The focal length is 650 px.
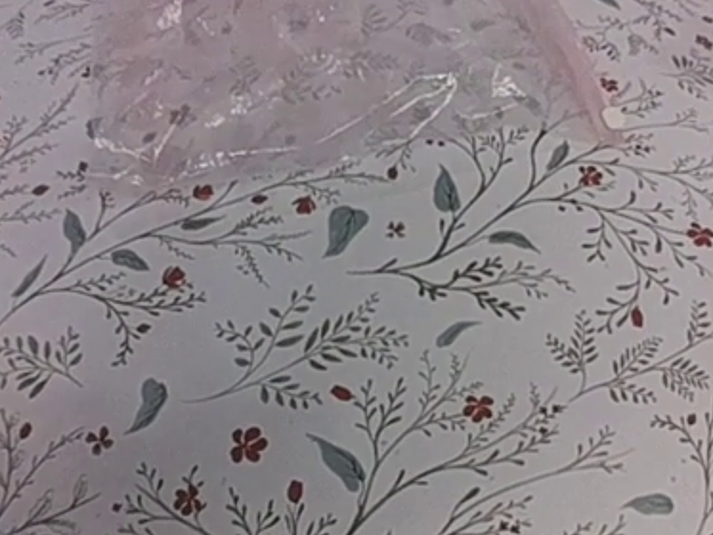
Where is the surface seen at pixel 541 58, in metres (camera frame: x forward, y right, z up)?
(0.416, 0.123, 0.144)

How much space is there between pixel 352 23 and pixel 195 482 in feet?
1.009

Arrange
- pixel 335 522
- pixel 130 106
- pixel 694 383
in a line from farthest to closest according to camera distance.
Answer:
pixel 130 106 → pixel 694 383 → pixel 335 522

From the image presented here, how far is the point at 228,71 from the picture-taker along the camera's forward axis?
392 mm

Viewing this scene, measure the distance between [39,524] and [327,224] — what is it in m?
0.202

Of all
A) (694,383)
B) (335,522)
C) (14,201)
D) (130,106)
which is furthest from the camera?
(130,106)

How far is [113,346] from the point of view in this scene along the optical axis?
0.294 metres

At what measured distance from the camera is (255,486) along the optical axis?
26.4 centimetres

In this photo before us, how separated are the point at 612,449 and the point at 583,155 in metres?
0.181

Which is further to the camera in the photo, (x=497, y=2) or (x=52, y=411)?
(x=497, y=2)

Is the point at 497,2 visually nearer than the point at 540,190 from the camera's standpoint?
No

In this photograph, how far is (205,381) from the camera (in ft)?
0.945

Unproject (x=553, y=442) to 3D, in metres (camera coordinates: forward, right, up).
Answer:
(0.279, 0.089, -0.079)

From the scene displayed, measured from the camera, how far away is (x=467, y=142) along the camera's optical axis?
0.371 metres

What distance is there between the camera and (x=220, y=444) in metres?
0.273

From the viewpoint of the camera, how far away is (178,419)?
27.8 centimetres

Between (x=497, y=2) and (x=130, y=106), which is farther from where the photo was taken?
(x=497, y=2)

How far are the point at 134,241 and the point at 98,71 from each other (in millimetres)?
142

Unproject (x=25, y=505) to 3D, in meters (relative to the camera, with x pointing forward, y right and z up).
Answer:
(0.252, -0.150, -0.102)

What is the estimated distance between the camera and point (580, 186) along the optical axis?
35.9cm

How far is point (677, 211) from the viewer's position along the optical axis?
35.5cm

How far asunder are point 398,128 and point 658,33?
0.800ft

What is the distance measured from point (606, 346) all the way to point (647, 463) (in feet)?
0.204
